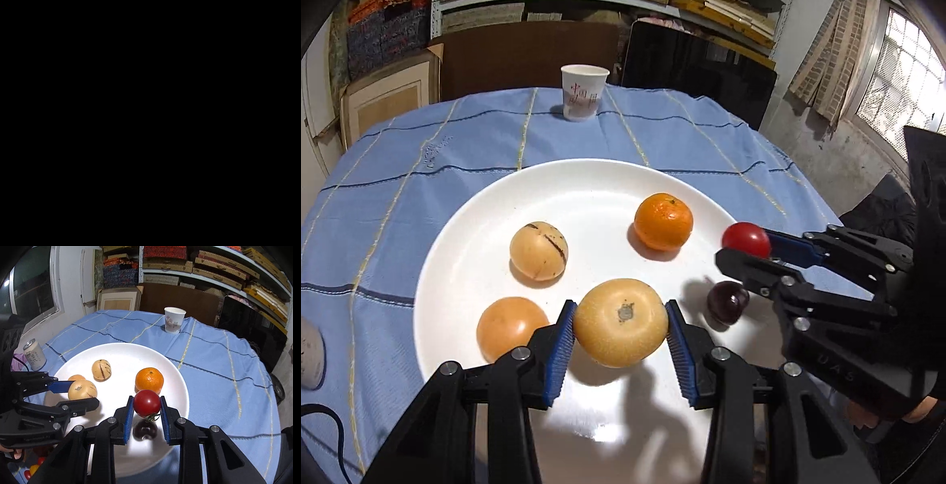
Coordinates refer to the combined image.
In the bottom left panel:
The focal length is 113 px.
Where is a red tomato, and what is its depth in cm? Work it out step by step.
Pixel: (147, 403)
Endpoints: (139, 415), (156, 393)
Size in pixels = sqrt((156 - 139)^2 + (415 - 393)^2) = 28 px
Physical size ≈ 2.8 cm
Distance from the camera = focal length * physical size / size in pixels = 113 * 2.8 / 28 = 11.3 cm
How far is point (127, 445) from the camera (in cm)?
13.3
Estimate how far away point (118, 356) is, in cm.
24.9
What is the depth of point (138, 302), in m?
1.084
